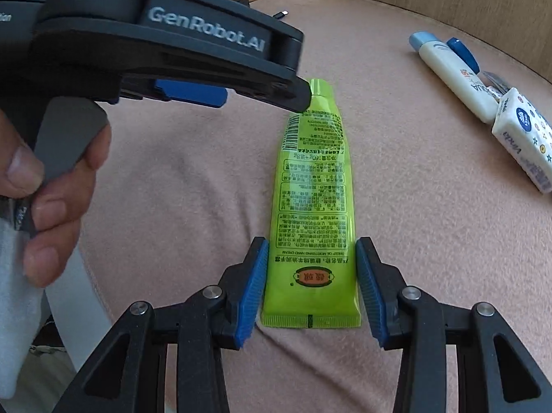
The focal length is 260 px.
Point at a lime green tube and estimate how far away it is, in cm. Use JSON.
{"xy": [310, 283], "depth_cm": 10.4}
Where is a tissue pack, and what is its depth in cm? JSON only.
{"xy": [520, 129], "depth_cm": 12.0}
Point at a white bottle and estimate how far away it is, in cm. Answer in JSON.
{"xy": [438, 56], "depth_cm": 19.5}
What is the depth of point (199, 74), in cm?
6.2
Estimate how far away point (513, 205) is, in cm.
13.3
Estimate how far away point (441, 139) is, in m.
0.17
